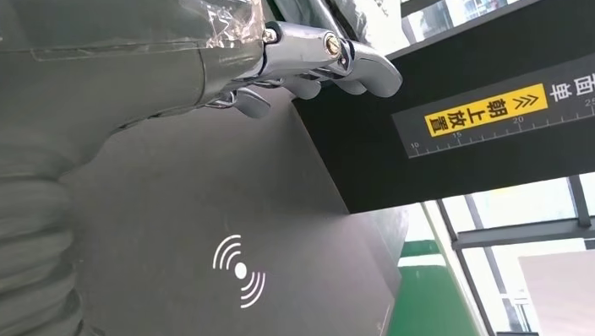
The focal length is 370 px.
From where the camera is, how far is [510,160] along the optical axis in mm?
322

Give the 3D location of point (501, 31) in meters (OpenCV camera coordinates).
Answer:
(0.159, -0.106, 0.276)

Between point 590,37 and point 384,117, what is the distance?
6.60 inches

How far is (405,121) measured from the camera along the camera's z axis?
34.6cm

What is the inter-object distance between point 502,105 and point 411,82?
0.259 feet

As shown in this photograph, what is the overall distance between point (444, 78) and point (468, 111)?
3.7 cm

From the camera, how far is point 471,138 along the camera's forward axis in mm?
327

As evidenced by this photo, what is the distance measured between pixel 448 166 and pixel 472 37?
12.2cm

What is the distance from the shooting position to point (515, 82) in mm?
288

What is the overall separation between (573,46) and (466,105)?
0.085 meters

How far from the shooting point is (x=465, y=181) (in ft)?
1.151

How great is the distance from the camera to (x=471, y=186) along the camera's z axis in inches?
13.81

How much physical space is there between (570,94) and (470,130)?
0.079 m

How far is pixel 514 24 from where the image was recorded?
270 mm

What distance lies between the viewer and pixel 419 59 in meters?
0.313

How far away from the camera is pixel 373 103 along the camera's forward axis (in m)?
0.351

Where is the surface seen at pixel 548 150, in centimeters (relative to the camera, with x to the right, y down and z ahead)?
(21.6, -1.5, 30.3)

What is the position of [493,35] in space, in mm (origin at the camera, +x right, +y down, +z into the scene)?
(154, -105, 280)
